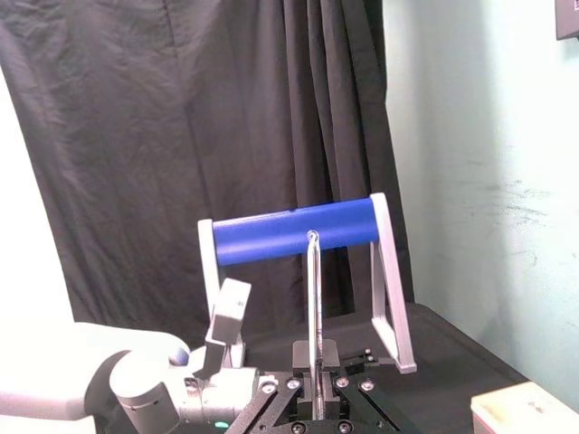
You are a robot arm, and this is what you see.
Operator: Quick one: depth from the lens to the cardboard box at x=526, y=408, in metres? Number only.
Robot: 0.384
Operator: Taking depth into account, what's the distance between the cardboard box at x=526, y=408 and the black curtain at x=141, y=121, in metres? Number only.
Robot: 1.317
